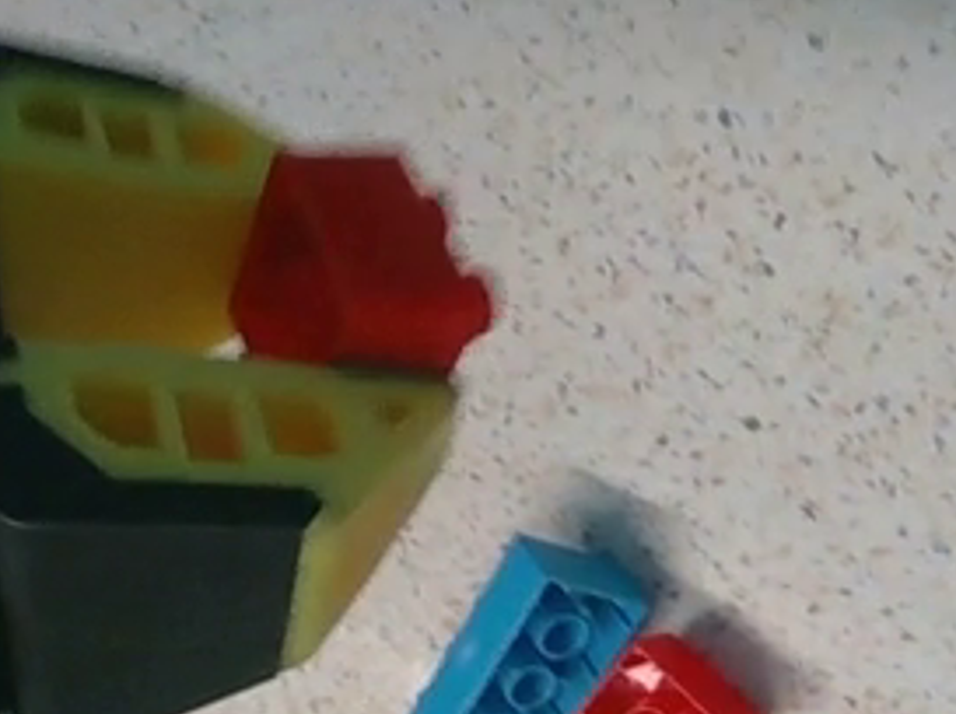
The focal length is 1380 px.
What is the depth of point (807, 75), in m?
0.319
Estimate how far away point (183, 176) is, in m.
0.183
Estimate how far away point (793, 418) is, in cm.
32.0
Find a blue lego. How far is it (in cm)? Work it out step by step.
Position in the image: (562, 610)
Endpoints: (459, 631), (579, 703)
Span in the image = √((579 − 459)² + (703 − 631)²) = 140 px
Real span ≈ 3.5 cm
Depth = focal length × real span / span in the image = 1380 × 3.5 / 140 = 34.5 cm
